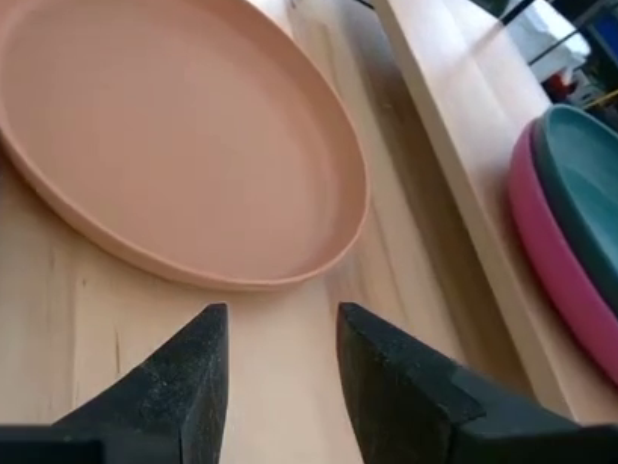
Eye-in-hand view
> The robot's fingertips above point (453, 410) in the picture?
yes
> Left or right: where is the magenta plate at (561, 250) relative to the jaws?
right
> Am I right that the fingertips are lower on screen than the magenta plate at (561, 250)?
yes
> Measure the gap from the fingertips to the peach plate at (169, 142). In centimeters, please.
13.3 cm
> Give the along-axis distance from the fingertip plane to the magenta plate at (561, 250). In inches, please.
3.7 in
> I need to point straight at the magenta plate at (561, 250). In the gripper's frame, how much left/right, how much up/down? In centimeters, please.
right 12.2 cm; down 2.1 cm
